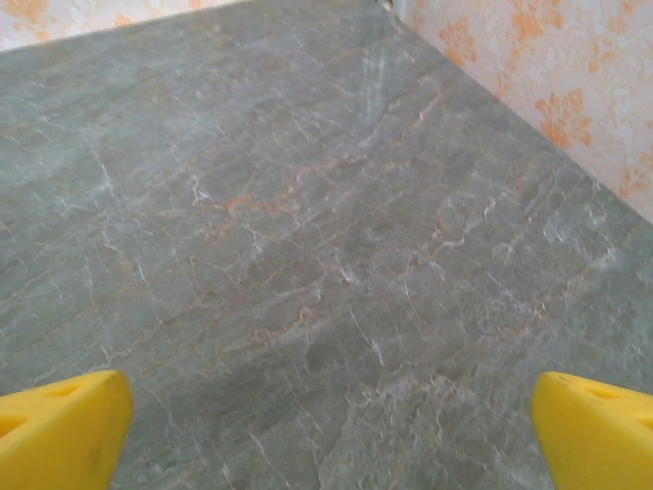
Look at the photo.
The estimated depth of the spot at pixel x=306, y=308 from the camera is 19 cm.
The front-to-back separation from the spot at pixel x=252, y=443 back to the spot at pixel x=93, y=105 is 14 cm.
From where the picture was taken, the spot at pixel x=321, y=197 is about 23 cm away.
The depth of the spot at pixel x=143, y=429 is 16 cm.
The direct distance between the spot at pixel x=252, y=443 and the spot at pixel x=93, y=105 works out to 27 cm.
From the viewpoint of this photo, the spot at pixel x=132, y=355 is 18 cm away.
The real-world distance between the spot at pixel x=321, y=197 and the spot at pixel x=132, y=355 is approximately 13 cm.
